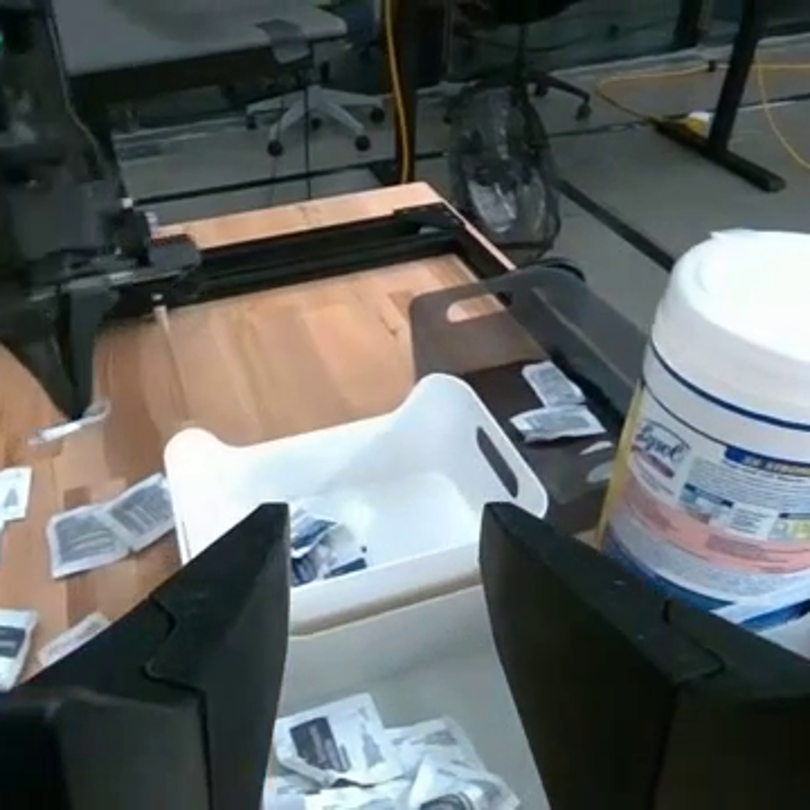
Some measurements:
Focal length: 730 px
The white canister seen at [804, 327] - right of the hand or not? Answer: Yes
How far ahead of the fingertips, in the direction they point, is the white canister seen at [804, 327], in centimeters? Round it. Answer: 17 centimeters
